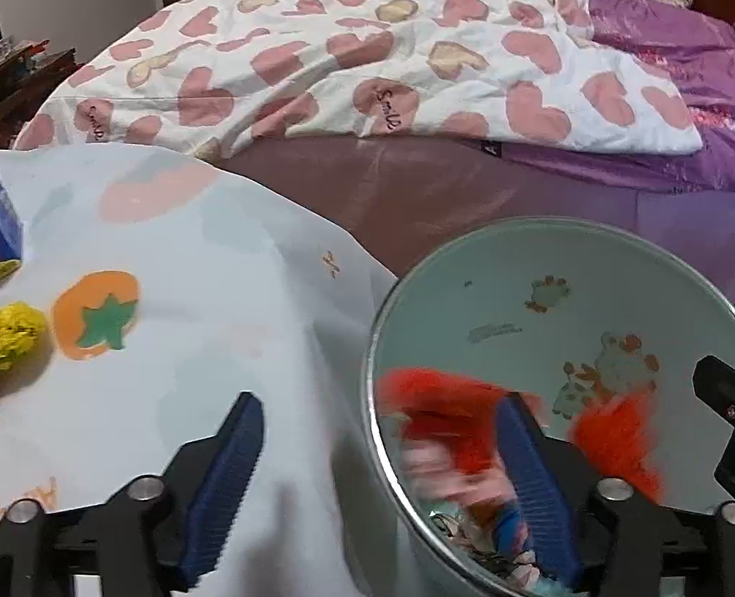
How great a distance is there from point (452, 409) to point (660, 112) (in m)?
0.712

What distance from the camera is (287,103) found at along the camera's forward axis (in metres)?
0.667

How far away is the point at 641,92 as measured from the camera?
62.2 centimetres

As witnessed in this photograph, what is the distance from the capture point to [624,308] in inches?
10.53

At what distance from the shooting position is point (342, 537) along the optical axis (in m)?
0.131

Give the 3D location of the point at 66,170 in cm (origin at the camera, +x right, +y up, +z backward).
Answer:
(-25.3, 10.5, -30.6)

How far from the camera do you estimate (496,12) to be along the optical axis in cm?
89.8

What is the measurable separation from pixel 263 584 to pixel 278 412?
0.063 meters

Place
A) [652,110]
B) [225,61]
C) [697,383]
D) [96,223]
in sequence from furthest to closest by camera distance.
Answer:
1. [225,61]
2. [652,110]
3. [96,223]
4. [697,383]

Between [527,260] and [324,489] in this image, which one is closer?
[324,489]

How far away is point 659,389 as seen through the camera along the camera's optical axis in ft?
0.852

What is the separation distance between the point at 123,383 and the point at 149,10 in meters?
4.277

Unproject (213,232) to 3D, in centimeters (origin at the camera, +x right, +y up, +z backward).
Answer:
(-8.2, 3.5, -23.0)

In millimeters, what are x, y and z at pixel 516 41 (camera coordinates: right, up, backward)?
(270, 468, -694)

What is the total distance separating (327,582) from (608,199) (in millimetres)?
736

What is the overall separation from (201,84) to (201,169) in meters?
0.519

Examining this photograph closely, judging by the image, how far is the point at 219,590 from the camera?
113 mm

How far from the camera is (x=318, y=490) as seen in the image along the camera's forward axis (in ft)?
0.459

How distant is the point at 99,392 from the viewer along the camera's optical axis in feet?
0.546

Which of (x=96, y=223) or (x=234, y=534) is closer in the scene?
(x=234, y=534)

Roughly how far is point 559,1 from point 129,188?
3.723 feet

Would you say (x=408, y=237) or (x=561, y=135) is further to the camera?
(x=408, y=237)

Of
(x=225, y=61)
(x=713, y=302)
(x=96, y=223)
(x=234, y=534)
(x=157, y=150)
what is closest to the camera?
(x=234, y=534)
